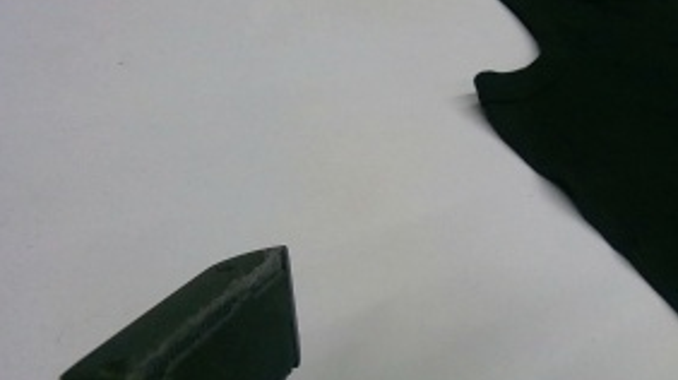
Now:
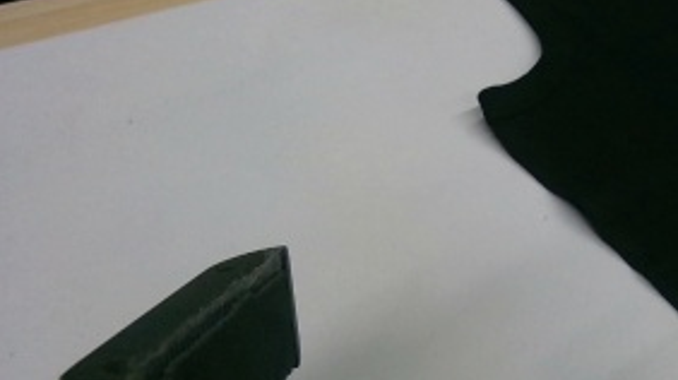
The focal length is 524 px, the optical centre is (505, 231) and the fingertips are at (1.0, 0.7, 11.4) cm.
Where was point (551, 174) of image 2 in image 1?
[540, 156]
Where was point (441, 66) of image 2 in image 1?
[440, 53]
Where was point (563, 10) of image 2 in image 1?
[563, 21]
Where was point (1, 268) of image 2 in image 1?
out of view
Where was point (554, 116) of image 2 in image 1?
[547, 107]
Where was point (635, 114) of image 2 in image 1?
[627, 114]
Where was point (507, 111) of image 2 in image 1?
[502, 96]
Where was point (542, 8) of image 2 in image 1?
[543, 19]
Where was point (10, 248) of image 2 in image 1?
out of view
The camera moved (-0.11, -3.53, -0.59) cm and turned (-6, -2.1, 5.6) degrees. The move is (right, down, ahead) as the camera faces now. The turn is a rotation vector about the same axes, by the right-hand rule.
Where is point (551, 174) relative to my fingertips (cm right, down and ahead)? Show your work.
Match in image 1: (540, 156)
Lens distortion: small
Without the rotation = (540, 156) rotated by (6, 2.1, -5.6) degrees = (550, 95)
Parallax in y = 95 - 174 = -79 px
Pixels from centre = 95 - 231 = -136 px
Depth = (focal length * move down - pixels from centre * move ahead) / parallax = (524 * (-3.53) - (-136) * (-0.59)) / (-79) = (-1849.72 - 80.24) / (-79) = -1929.96 / (-79) = 24.4 cm
Right of the camera = (x - centre x) * depth / focal length = (551 - 505) * 24.4 / 524 = 2.1 cm
Down from the camera = (y - centre y) * depth / focal length = (174 - 231) * 24.4 / 524 = -2.7 cm
Offset = (right, down, depth) - fingertips = (2.1, -2.7, 24.4) - (1.0, 0.7, 11.4) = (1.1, -3.4, 13.0) cm
Would the fingertips close on that exact spot? no
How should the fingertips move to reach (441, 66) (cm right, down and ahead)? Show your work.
Match in image 1: (440, 53)
Lens distortion: small
Without the rotation = (440, 53) rotated by (6, 2.1, -5.6) degrees = (437, -3)
Parallax in y = -3 - 66 = -69 px
Pixels from centre = -3 - 231 = -234 px
Depth = (focal length * move down - pixels from centre * move ahead) / parallax = (524 * (-3.53) - (-234) * (-0.59)) / (-69) = (-1849.72 - 138.06) / (-69) = -1987.78 / (-69) = 28.8 cm
Right of the camera = (x - centre x) * depth / focal length = (441 - 505) * 28.8 / 524 = -3.5 cm
Down from the camera = (y - centre y) * depth / focal length = (66 - 231) * 28.8 / 524 = -9.1 cm
Offset = (right, down, depth) - fingertips = (-3.5, -9.1, 28.8) - (1.0, 0.7, 11.4) = (-4.5, -9.8, 17.4) cm
Would the fingertips close on that exact spot? no
